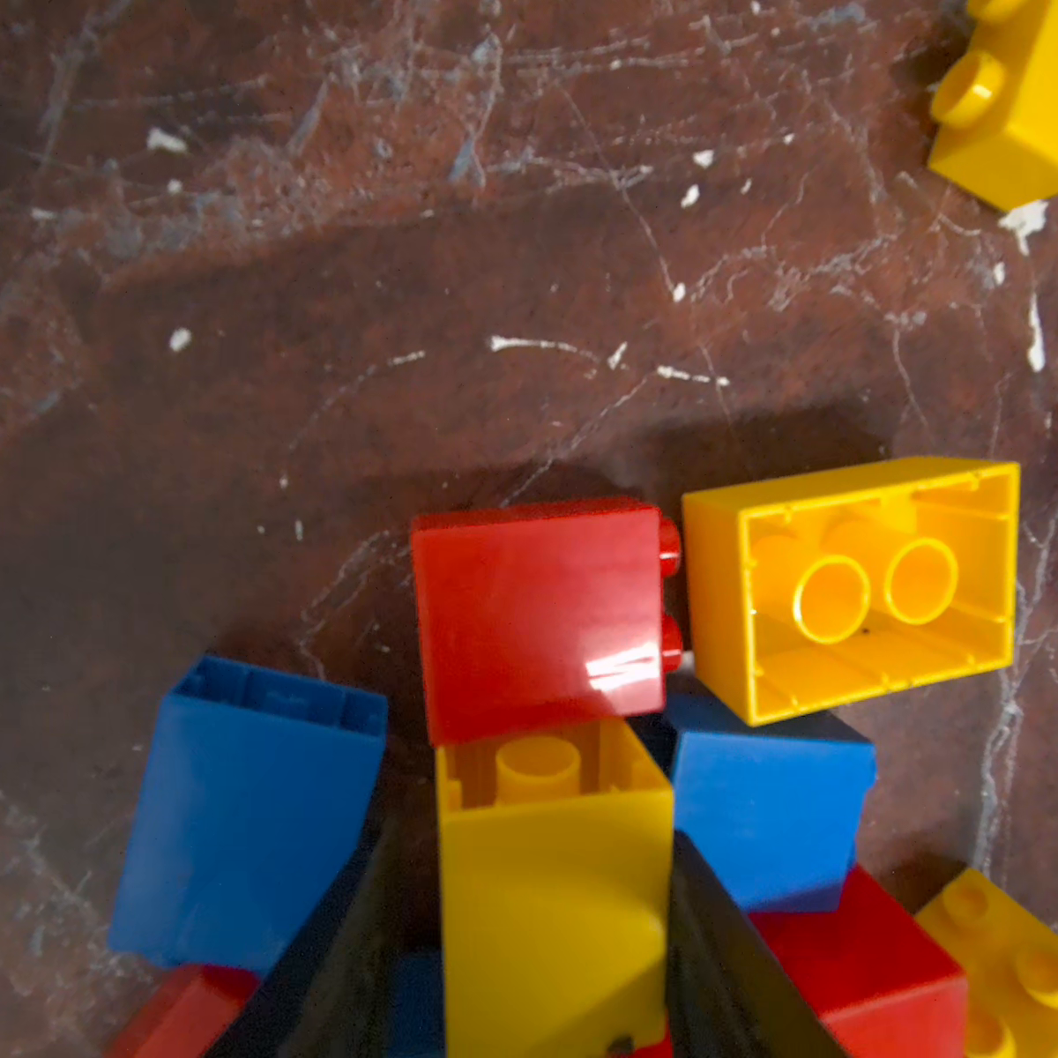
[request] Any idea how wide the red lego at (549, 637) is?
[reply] 38 mm
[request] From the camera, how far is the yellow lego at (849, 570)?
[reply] 94 mm
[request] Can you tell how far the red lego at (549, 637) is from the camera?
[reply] 93 mm
